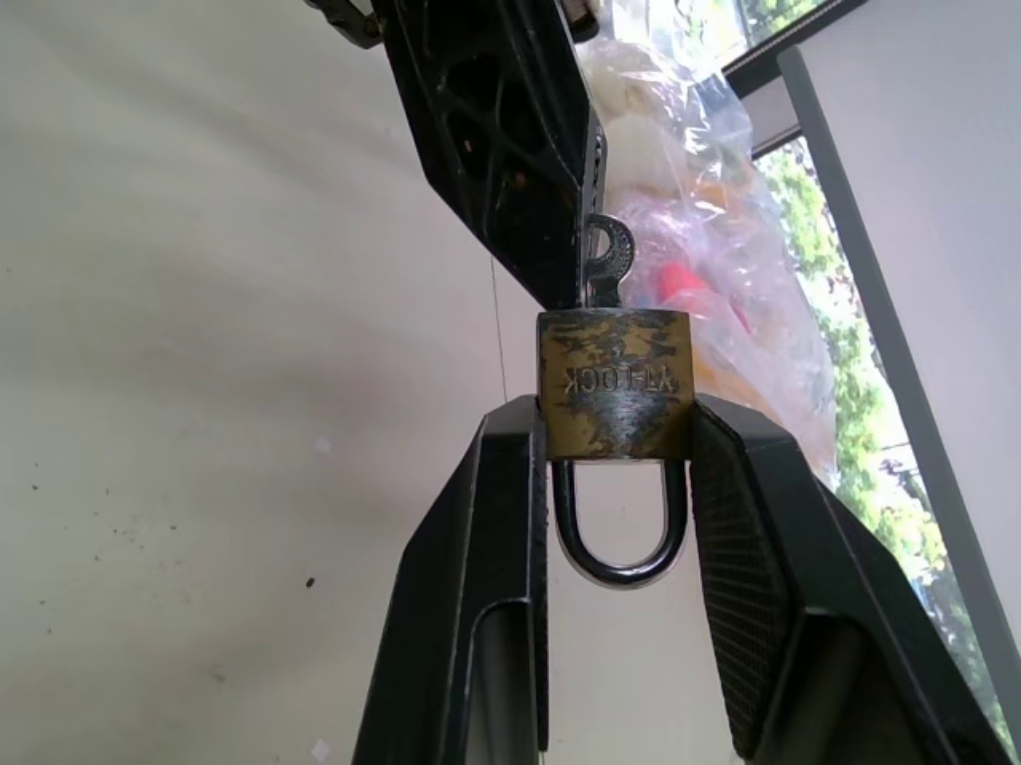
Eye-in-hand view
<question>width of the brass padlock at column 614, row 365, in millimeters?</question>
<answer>25 mm</answer>
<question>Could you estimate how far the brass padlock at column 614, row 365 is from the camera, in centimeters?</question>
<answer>10 cm</answer>
